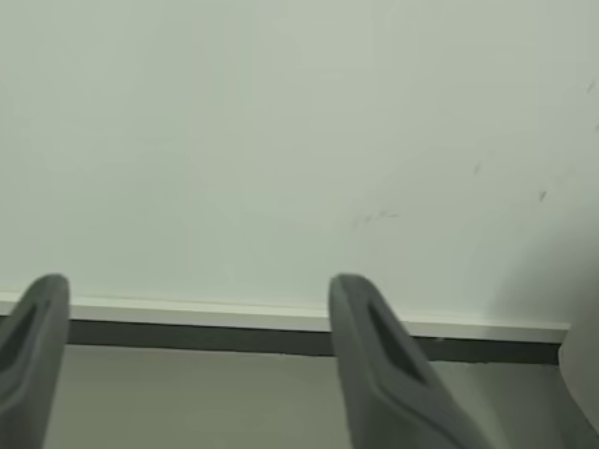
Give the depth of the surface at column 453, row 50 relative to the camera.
0.678 m
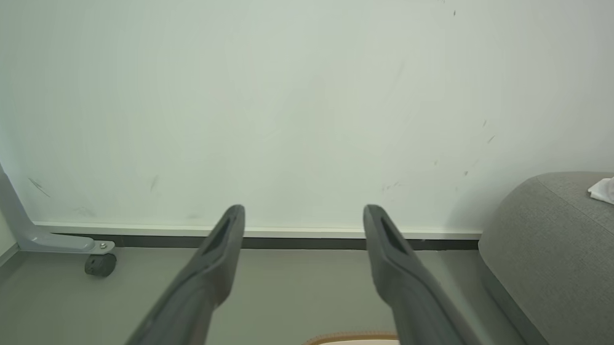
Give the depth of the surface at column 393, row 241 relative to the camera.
0.104 m
